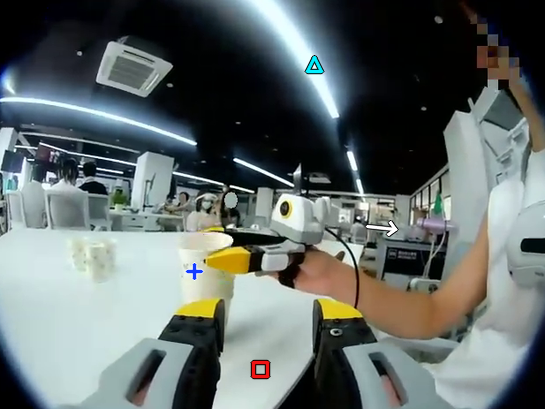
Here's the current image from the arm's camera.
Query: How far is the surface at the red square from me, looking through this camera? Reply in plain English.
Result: It's about 6.5 inches away.
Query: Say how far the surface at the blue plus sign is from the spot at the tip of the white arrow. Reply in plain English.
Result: 113.5 inches or so.
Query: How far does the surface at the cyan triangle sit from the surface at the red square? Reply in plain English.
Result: That's roughly 90.5 inches.
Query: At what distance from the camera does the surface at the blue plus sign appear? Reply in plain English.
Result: Its depth is about 7.5 inches.
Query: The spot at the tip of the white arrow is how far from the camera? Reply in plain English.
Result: About 91.7 inches.
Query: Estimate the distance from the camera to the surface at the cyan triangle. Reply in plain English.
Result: Looks like 62.5 inches.
